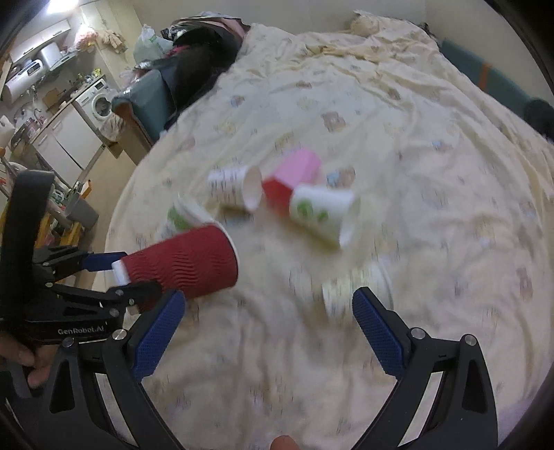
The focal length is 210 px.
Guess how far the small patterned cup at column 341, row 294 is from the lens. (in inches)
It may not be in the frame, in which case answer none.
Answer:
About 8.1 inches.
